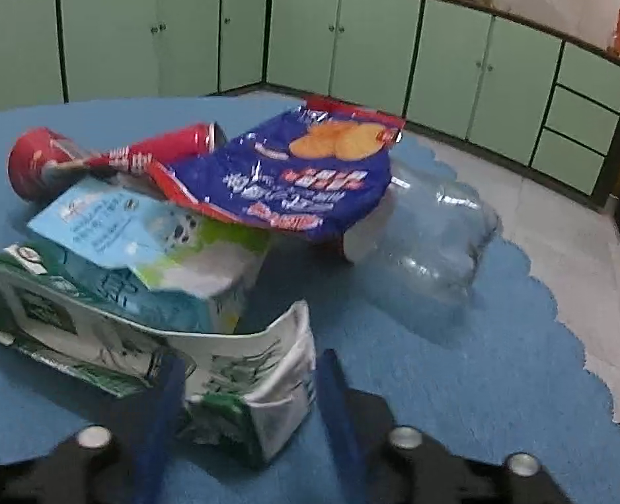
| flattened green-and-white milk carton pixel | 142,338 |
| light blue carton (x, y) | 142,247 |
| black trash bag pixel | Not found. |
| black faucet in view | No. |
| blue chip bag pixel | 288,180 |
